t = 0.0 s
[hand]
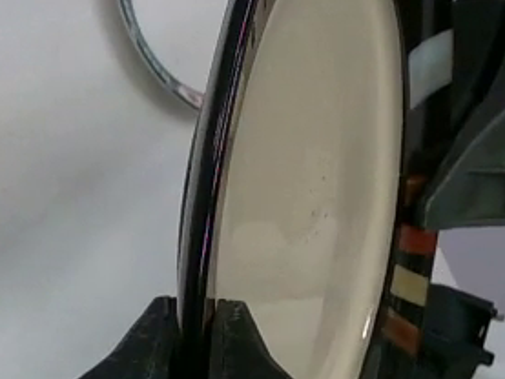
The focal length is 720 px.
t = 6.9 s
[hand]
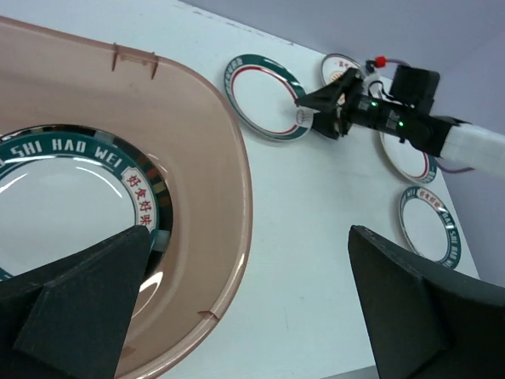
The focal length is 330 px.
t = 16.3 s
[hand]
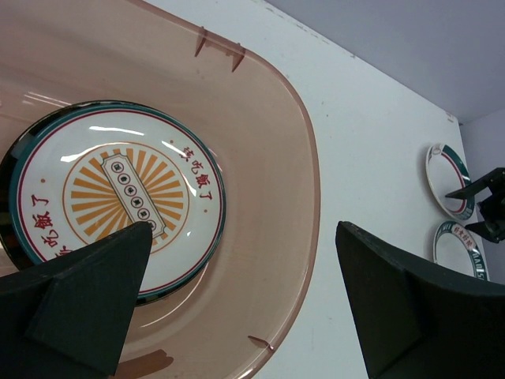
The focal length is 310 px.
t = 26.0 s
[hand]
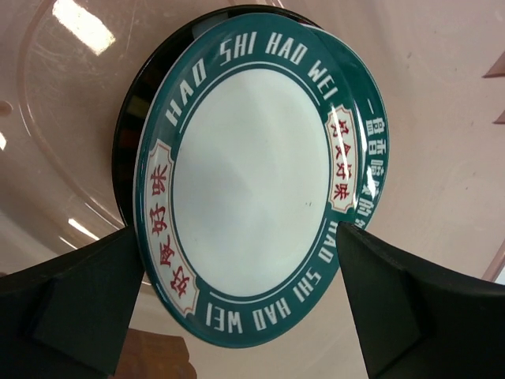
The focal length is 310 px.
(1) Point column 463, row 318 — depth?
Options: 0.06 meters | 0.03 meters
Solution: 0.06 meters
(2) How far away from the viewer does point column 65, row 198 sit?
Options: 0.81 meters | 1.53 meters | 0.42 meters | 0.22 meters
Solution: 0.22 meters
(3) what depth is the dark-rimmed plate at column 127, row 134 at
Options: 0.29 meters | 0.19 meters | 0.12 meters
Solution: 0.19 meters
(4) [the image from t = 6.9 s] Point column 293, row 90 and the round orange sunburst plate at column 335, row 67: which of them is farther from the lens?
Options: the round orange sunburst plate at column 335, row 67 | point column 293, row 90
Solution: the round orange sunburst plate at column 335, row 67
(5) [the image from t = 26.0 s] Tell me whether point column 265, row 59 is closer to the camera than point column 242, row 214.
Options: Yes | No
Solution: Yes
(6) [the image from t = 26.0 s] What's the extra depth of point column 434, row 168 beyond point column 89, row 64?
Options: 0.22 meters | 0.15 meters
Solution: 0.22 meters
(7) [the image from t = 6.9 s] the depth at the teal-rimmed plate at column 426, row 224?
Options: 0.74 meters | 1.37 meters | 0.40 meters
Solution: 0.74 meters
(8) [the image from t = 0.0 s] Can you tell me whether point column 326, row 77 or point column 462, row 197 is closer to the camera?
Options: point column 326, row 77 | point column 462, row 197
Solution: point column 326, row 77
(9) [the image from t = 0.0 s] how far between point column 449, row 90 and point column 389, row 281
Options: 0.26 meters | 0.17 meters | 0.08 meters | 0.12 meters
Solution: 0.08 meters
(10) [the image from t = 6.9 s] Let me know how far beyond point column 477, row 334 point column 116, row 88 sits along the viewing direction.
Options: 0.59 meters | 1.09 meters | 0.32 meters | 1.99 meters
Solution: 0.32 meters
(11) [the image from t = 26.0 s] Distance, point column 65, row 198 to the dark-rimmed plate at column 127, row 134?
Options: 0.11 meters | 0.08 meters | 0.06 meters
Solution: 0.08 meters
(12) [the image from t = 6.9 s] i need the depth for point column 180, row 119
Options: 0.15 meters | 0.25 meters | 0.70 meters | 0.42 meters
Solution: 0.42 meters
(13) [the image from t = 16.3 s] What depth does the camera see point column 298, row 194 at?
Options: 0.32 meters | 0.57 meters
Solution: 0.32 meters
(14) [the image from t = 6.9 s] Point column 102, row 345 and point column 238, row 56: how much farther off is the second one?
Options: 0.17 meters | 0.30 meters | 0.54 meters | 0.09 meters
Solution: 0.54 meters
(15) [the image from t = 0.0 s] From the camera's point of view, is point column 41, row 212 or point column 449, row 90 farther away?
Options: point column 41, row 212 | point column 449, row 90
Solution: point column 41, row 212
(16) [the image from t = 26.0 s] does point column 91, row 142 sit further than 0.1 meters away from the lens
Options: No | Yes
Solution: Yes
